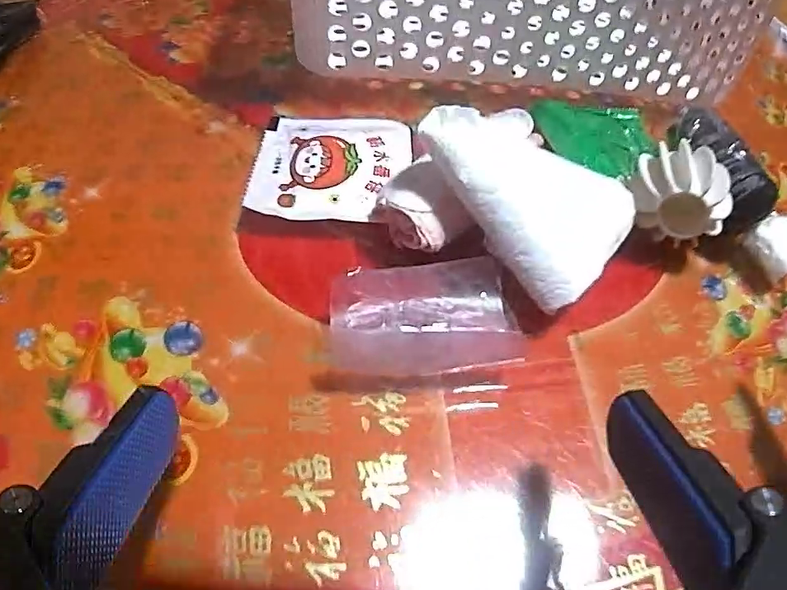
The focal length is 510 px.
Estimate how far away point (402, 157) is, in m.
0.207
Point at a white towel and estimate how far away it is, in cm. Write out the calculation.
Pixel: (554, 218)
Edges: (455, 105), (602, 269)
Apparent span = sqrt((602 - 455)**2 + (269 - 105)**2) = 220 px
Actual span ~ 7.1 cm
Depth = focal length * actual span / apparent span = 510 * 7.1 / 220 = 16.5 cm
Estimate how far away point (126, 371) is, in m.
0.144
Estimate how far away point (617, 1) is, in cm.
20.5
